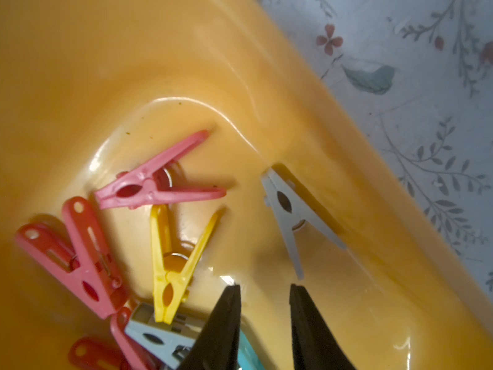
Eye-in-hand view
[INFO] lateral gap from the fingertips to the storage box at pixel 195,80 (m; count right as positive): -0.033
[INFO] Wrist camera up/down from the gripper axis toward the pink clothespin at pixel 157,187: up
[INFO] the yellow clothespin at pixel 176,259 offset from gripper (L/R) (m; count right as positive): -0.045
[INFO] forward distance from fingertips along the tool axis to the grey clothespin at pixel 294,217 (m): 0.020
